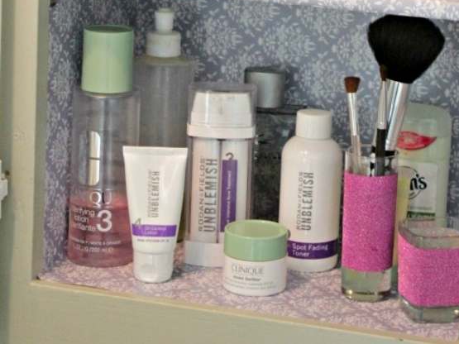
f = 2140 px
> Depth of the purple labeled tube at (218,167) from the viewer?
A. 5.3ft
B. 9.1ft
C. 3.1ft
A
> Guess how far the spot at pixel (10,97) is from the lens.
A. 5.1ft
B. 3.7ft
A
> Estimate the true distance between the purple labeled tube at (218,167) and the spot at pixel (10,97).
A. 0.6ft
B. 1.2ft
A
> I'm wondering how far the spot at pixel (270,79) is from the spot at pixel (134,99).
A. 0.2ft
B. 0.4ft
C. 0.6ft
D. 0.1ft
B
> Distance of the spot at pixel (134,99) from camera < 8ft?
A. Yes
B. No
A
